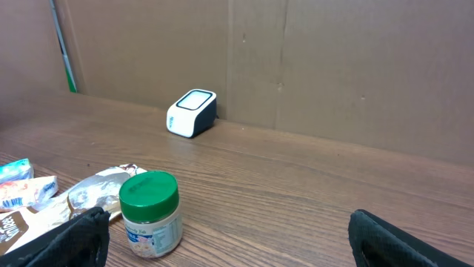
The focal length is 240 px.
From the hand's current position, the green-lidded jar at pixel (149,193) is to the left.
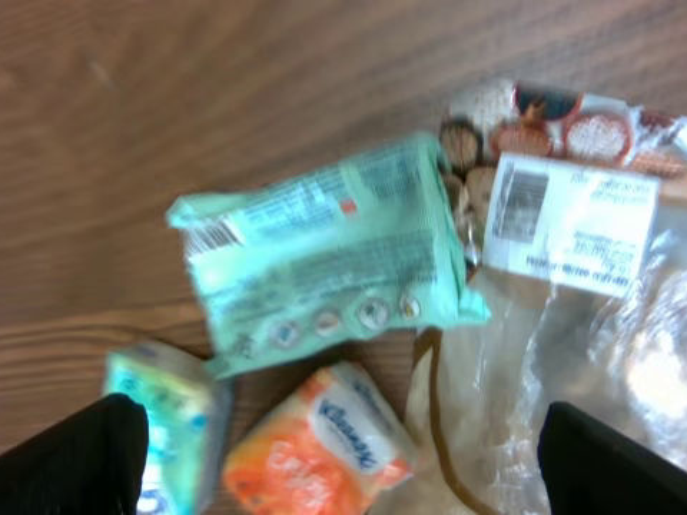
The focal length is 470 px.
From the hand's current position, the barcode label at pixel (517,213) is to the right.
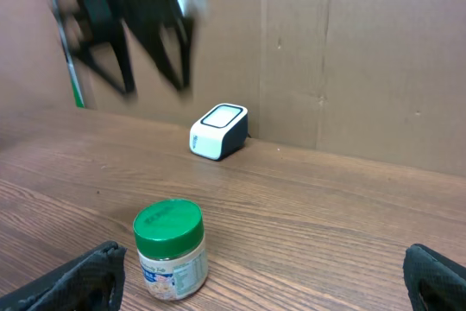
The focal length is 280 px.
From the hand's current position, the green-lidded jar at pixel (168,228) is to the left.
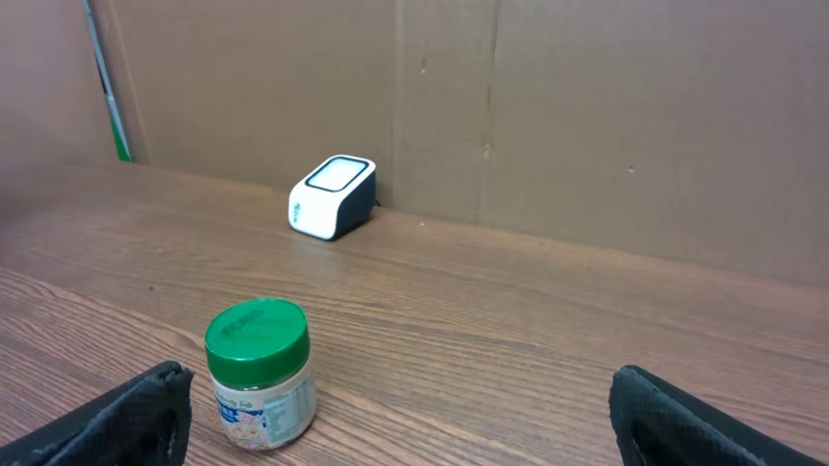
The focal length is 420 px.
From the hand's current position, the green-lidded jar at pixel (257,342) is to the left.
